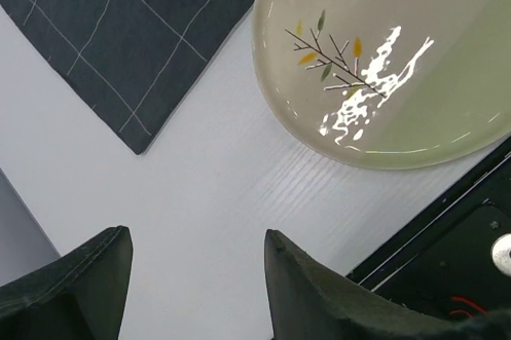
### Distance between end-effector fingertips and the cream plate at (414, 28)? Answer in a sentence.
The cream plate at (414, 28) sits 23.0 cm from the gripper's fingertips.

